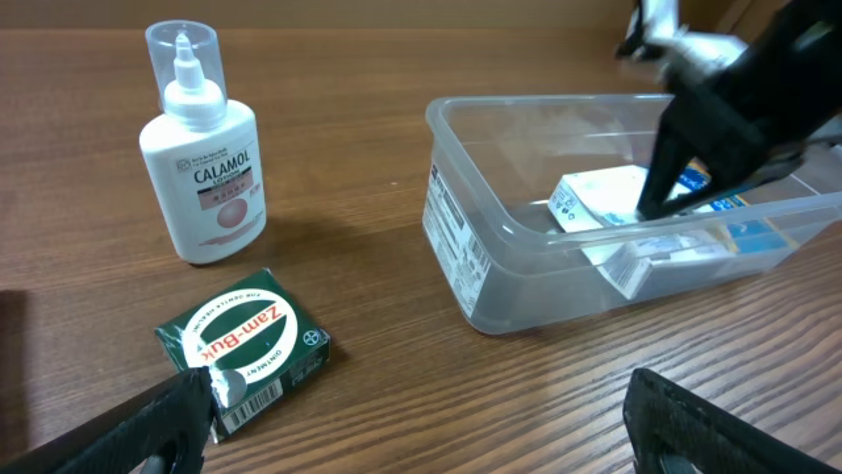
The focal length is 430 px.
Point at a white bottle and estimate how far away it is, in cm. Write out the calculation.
Position in the image: (200, 150)
Edges: (143, 156), (254, 119)
Size in pixels = sqrt((254 - 143)**2 + (156 - 119)**2) = 117 px
Actual size ~ 5.9 cm
Distance from the camera = focal length * actual size / size in pixels = 430 * 5.9 / 117 = 21.7 cm
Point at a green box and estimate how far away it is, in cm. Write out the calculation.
Position in the image: (246, 335)
Edges: (219, 294), (278, 400)
Size in pixels = sqrt((278 - 219)**2 + (400 - 294)**2) = 121 px
Actual size ~ 6.4 cm
Distance from the camera = focal length * actual size / size in pixels = 430 * 6.4 / 121 = 22.7 cm
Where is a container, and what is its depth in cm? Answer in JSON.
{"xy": [513, 142], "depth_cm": 31.3}
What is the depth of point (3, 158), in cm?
31.1
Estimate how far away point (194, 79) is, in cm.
20.0
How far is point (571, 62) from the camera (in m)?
0.631
